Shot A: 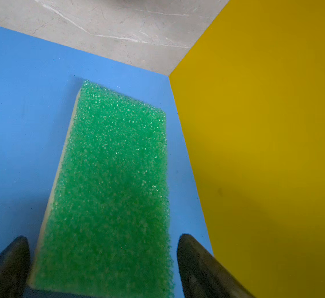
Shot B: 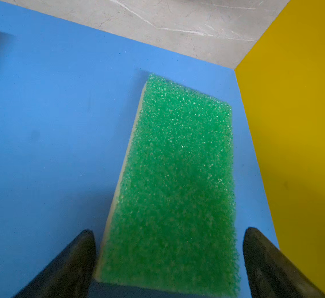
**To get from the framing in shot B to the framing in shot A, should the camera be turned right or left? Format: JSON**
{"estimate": "right"}

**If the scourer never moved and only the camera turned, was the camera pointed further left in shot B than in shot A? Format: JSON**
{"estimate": "yes"}

